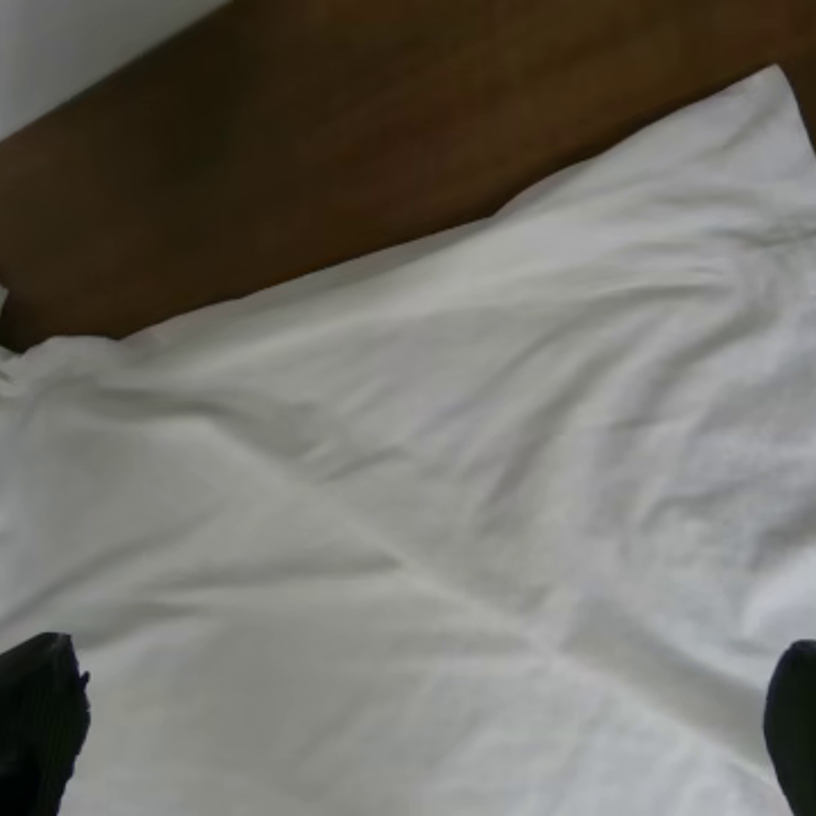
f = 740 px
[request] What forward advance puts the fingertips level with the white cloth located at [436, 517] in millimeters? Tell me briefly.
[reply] The gripper's remaining advance to be level with the white cloth located at [436, 517] is 211mm.
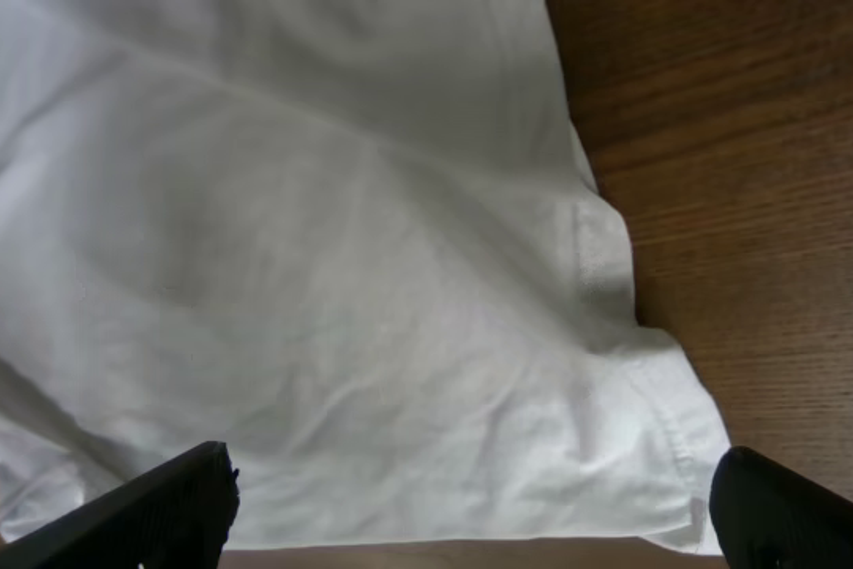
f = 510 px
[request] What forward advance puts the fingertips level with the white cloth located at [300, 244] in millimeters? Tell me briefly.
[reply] The gripper's remaining advance to be level with the white cloth located at [300, 244] is 157mm.
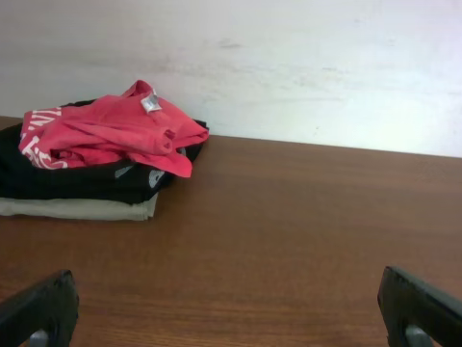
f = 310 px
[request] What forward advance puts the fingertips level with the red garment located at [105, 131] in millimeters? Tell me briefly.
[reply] The gripper's remaining advance to be level with the red garment located at [105, 131] is 313mm.
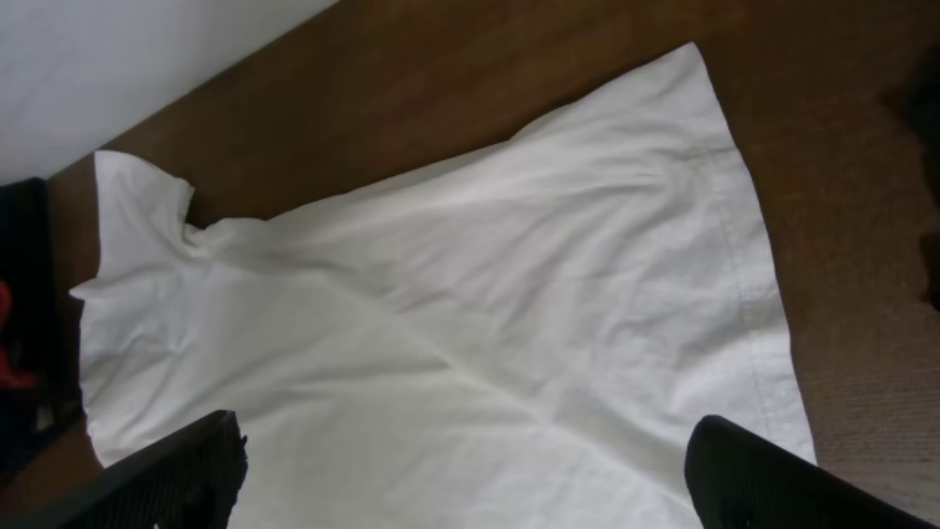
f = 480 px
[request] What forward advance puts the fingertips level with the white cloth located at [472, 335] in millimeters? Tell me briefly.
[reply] The gripper's remaining advance to be level with the white cloth located at [472, 335] is 211mm.
